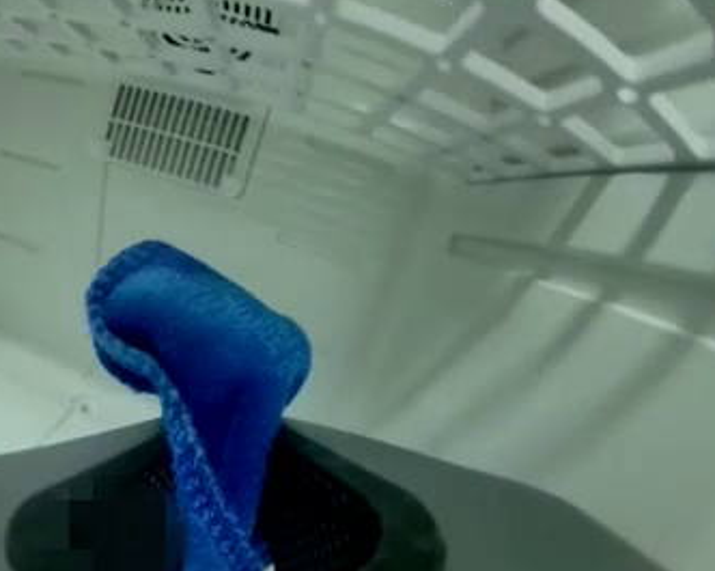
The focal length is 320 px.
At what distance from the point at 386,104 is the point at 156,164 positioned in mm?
139

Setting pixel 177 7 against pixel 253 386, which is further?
pixel 177 7

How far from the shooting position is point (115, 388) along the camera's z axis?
0.176 metres

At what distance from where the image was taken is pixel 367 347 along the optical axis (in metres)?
0.216

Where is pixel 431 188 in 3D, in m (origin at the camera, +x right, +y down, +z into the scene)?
(0.047, -0.058, 0.203)

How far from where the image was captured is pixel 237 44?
0.293 feet

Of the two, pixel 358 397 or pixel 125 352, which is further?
pixel 358 397

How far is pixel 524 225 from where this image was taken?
14.2cm

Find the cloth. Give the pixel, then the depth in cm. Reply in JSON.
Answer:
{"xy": [199, 406], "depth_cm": 8.2}

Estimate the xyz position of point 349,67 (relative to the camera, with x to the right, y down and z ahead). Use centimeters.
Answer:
(0.2, -7.3, 10.0)

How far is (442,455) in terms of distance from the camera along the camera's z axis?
145mm

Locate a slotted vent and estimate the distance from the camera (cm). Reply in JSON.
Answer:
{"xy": [184, 134], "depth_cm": 16.2}

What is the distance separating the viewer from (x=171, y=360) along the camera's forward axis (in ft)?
0.272

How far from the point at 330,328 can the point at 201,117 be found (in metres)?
0.154

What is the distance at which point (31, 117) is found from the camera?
0.125m

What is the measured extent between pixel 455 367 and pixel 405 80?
0.122m

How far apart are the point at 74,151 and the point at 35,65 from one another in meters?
0.077

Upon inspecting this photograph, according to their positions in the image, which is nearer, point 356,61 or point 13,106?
point 356,61

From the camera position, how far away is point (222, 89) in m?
0.157
